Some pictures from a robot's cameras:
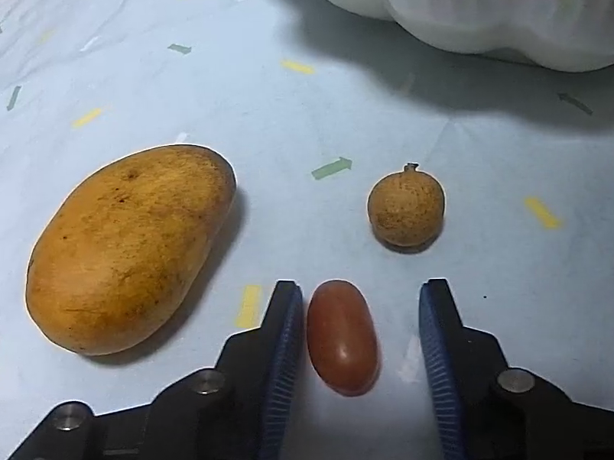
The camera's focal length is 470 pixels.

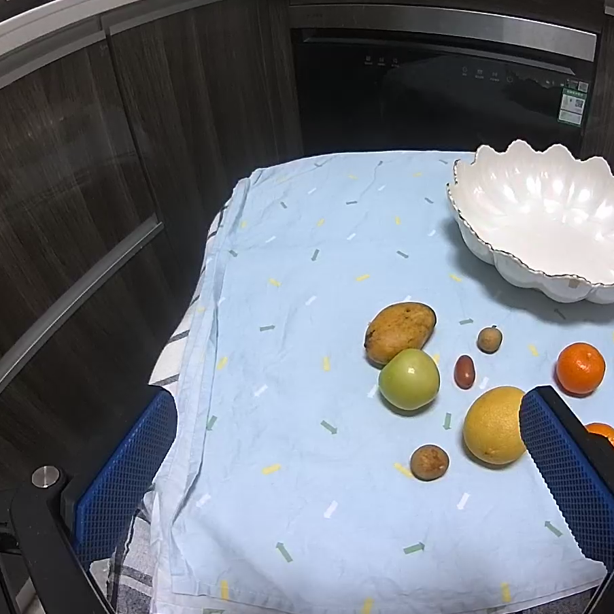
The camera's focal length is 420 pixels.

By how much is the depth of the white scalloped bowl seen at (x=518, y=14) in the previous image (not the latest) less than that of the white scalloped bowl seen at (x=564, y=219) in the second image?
14.1 in.
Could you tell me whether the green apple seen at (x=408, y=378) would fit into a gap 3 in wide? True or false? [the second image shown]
True.
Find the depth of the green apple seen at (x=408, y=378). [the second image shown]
About 11.9 in.
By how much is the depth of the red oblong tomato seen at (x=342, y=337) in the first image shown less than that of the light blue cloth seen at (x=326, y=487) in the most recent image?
6.6 in.
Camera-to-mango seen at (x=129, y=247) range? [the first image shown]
About 4.2 in.
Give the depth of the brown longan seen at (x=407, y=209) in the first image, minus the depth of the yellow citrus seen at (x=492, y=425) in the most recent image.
-5.2 in.
